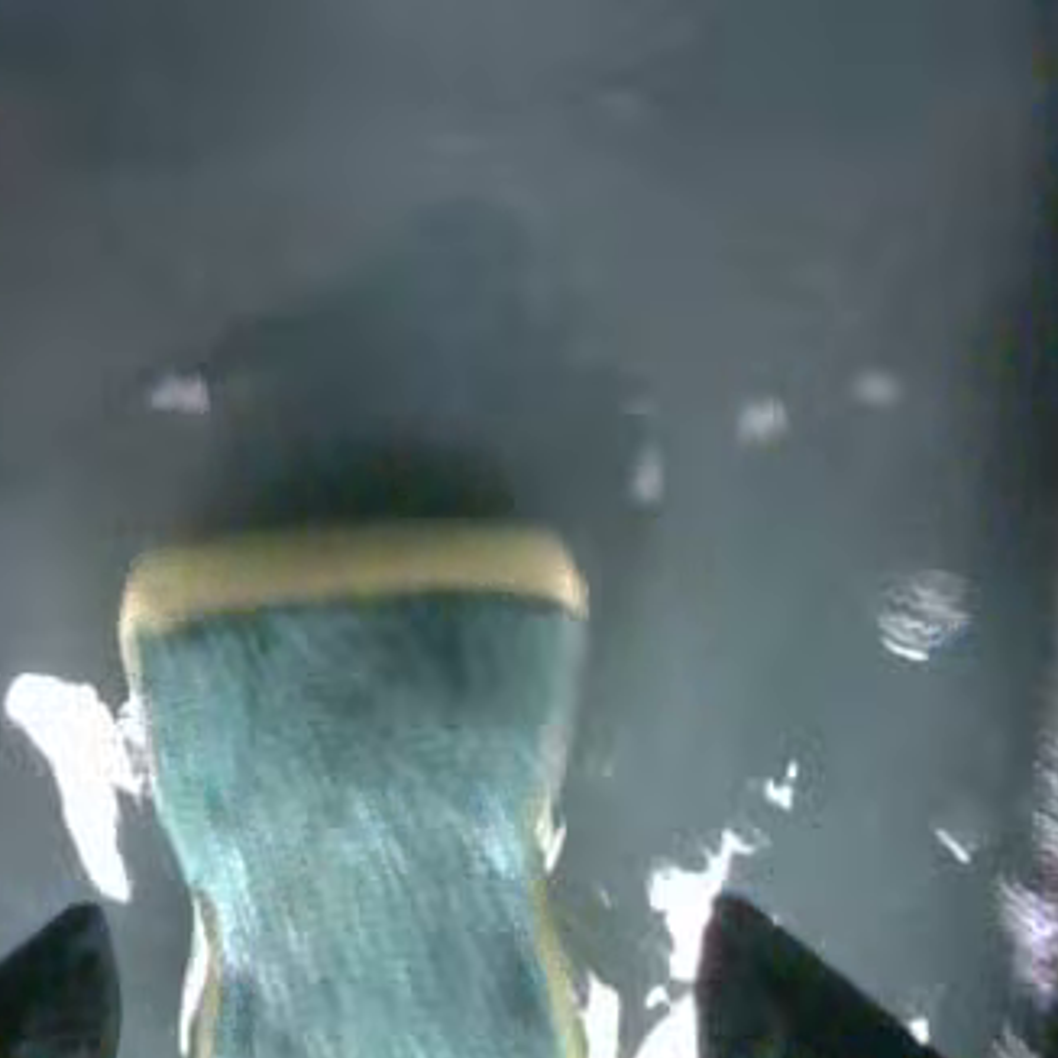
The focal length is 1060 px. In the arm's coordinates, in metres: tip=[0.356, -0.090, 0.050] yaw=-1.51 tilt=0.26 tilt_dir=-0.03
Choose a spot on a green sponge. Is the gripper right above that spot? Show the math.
Green sponge: at (363, 842)
Going straight down, the gripper lands at: (402, 850)
Error right in the picture ≈ -0.004 m
Error up in the picture ≈ 0.000 m
Picture right, in the arm's axes = (cos(yaw), sin(yaw)) = (cos(-1.51), sin(-1.51)) = (0.061, -0.998)
Picture up, in the arm's axes = (-sin(yaw), cos(yaw)) = (0.998, 0.061)
Move = error right × picture right + error up × picture up = -0.004 × (0.061, -0.998) + 0.000 × (0.998, 0.061) = (0.000, 0.004) m
Target = tip + move = (0.356, -0.090) + (0.000, 0.004) = (0.356, -0.086) m
Length of the move = √(0.000² + 0.004²) = 0.004 m
Lined up (within 0.02 m)? 0.004 < 0.02, so yes
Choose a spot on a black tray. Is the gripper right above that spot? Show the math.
Black tray: at (351, 260)
Going straight down, the gripper lands at: (402, 850)
Error right in the picture ≈ -0.007 m
Error up in the picture ≈ 0.066 m
Picture right, in the arm's axes = (cos(yaw), sin(yaw)) = (cos(-1.51), sin(-1.51)) = (0.061, -0.998)
Picture up, in the arm's axes = (-sin(yaw), cos(yaw)) = (0.998, 0.061)
Move = error right × picture right + error up × picture up = -0.007 × (0.061, -0.998) + 0.066 × (0.998, 0.061) = (0.065, 0.011) m
Target = tip + move = (0.356, -0.090) + (0.065, 0.011) = (0.421, -0.079) m
Length of the move = √(0.065² + 0.011²) = 0.066 m
Lined up (within 0.02 m)? 0.066 ≥ 0.02, so no
